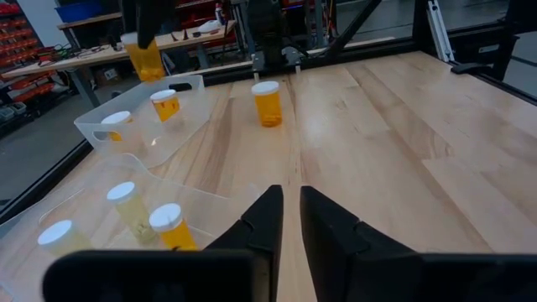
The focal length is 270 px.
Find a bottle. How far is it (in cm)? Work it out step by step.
Location: (123, 196)
Edge pixels: (122, 219), (144, 208)
Size in the image = √((144 - 122)² + (219 - 208)²) = 25 px
True size ≈ 2.4 cm
Depth = focal length × true size / size in the image = 270 × 2.4 / 25 = 25.9 cm
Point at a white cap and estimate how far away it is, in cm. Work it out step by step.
Location: (166, 217)
Edge pixels: (149, 223), (180, 213)
Size in the image = √((180 - 149)² + (223 - 213)²) = 33 px
True size ≈ 2.6 cm
Depth = focal length × true size / size in the image = 270 × 2.6 / 33 = 21.3 cm
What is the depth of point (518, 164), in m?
0.294
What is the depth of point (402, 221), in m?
0.258
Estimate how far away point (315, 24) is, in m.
3.455
